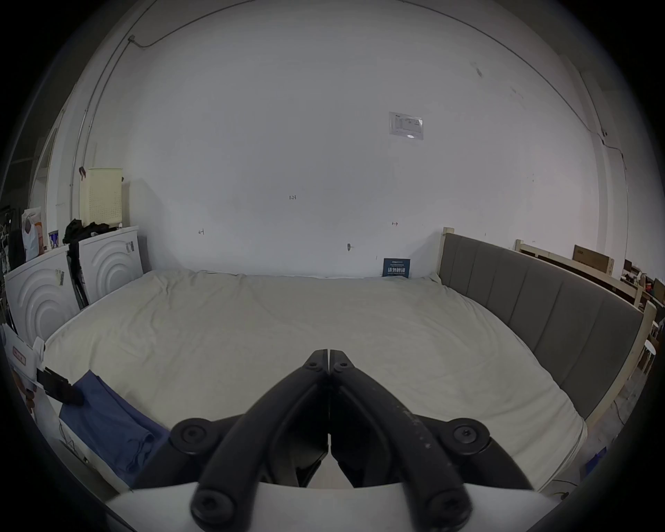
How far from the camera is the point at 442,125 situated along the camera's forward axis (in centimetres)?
95.5

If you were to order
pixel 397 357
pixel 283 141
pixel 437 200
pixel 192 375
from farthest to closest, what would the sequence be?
pixel 437 200 → pixel 283 141 → pixel 397 357 → pixel 192 375

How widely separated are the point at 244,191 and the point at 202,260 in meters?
0.562

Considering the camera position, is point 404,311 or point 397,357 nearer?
point 397,357

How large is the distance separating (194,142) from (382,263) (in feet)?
4.998

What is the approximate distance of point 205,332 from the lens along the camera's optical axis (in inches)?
21.22

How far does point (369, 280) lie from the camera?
3.667 feet

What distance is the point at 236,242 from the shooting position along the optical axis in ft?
3.752

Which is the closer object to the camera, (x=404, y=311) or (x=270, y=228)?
(x=404, y=311)

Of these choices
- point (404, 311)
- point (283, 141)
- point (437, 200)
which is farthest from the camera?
point (437, 200)

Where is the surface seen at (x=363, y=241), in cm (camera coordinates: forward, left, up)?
(116.6, -18.4, 15.3)

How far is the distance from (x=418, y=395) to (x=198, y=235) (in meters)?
1.436

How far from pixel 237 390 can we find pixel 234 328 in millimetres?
264

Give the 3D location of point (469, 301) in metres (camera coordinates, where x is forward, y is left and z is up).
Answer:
(0.754, -0.625, -0.161)

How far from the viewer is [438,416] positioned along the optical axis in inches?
11.85

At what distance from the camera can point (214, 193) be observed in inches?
41.54

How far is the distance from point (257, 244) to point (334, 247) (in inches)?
18.59

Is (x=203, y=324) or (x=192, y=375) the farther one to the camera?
(x=203, y=324)

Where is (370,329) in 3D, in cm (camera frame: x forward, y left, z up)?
(63.0, -12.5, -21.2)

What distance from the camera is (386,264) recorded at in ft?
3.957

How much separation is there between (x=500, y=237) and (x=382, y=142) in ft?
3.755

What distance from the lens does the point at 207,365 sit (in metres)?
0.411

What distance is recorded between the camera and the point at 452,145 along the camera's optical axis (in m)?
0.993
